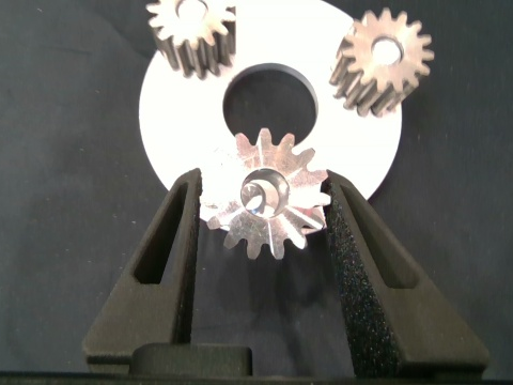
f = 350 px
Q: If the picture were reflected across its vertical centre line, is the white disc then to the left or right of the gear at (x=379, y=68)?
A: right
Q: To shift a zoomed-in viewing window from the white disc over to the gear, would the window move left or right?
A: right
